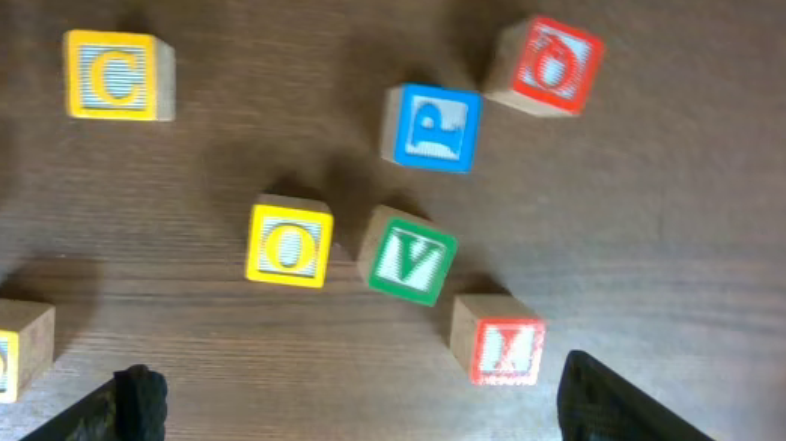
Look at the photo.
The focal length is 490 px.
The lateral correction needed for the yellow-faced cube near [289, 244] is to the left.
To be in line with the wooden block near [497, 339], the fingertips should slide 6.5 cm to the right.
The along-axis distance from the fingertips to the wooden block near [497, 339] works out to 9.2 cm.
